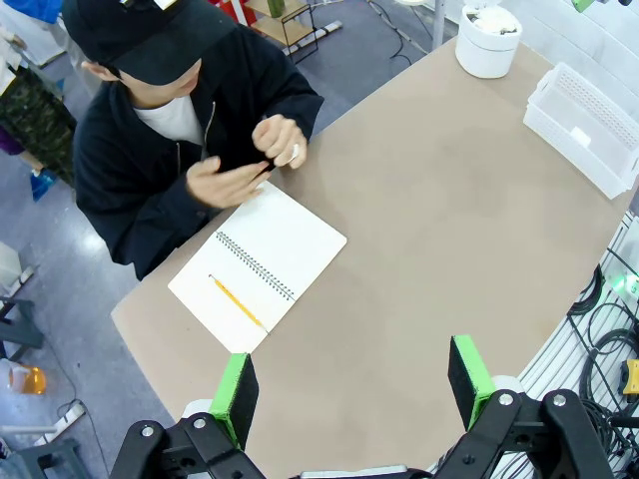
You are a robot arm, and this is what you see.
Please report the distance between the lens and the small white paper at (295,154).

593 millimeters

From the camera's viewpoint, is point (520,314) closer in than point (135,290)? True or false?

true

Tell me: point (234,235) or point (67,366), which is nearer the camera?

point (234,235)

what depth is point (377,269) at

613 millimeters

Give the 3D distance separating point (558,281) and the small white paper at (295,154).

529 millimeters

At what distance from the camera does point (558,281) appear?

561 millimeters

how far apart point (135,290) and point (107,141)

297 millimeters

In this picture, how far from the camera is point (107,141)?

542 millimeters

